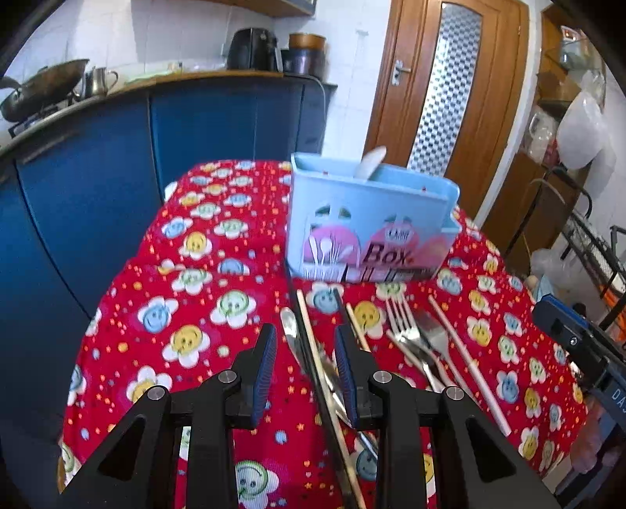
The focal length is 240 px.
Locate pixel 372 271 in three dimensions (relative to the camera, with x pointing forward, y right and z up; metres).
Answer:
(0.243, 0.067, -0.003)

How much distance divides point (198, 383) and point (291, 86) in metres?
1.189

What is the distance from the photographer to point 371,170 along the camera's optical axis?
0.676 feet

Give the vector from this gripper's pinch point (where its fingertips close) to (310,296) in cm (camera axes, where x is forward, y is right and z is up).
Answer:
(9.6, 0.3, 0.8)

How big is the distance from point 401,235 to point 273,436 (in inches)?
7.82

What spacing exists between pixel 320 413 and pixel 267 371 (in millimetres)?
85

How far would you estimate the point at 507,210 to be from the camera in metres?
0.963

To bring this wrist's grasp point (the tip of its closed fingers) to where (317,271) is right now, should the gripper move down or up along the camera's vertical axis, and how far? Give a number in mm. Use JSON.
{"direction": "up", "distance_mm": 31}

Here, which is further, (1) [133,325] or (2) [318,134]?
(2) [318,134]

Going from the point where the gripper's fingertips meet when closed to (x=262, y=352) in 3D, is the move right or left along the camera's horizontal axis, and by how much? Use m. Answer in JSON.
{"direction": "left", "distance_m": 0.018}

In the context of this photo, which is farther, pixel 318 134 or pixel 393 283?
pixel 318 134

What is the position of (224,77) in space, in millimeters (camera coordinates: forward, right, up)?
(564, -266, 612)

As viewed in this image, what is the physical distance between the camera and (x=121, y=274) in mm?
205

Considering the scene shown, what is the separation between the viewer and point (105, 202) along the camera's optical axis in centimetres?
43.1

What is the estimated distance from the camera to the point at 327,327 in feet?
0.667

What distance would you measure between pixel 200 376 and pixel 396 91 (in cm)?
159.5

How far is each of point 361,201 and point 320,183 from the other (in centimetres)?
3.7

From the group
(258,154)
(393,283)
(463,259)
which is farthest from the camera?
(258,154)

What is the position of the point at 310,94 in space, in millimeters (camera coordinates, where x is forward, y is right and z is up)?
(1058, 15, 938)

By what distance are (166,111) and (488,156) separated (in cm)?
161.2

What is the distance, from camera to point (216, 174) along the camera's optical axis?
0.406m

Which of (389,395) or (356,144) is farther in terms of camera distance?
(356,144)

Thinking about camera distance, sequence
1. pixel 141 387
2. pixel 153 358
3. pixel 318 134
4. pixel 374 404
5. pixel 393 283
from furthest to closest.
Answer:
pixel 318 134, pixel 393 283, pixel 153 358, pixel 141 387, pixel 374 404

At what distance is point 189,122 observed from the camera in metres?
0.558

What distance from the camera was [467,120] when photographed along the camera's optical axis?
0.994 meters

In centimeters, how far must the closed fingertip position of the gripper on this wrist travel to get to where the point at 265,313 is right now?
8.3

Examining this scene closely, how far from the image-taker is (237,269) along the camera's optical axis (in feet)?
0.859
